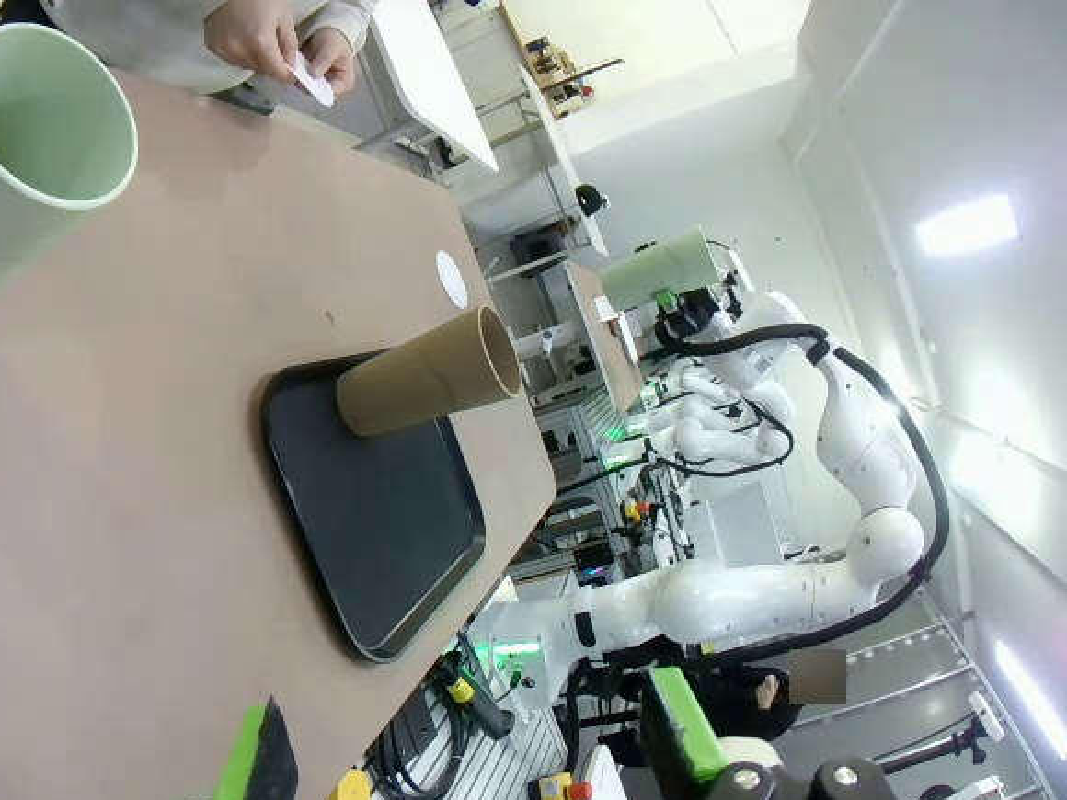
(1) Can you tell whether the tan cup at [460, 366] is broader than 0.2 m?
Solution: No
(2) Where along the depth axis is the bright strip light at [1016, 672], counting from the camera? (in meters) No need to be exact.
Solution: About 2.76 m
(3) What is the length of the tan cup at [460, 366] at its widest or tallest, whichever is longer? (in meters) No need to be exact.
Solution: About 0.17 m
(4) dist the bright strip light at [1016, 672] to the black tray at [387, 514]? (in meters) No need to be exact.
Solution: About 4.05 m
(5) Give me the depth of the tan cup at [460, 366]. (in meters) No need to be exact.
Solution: About 0.55 m
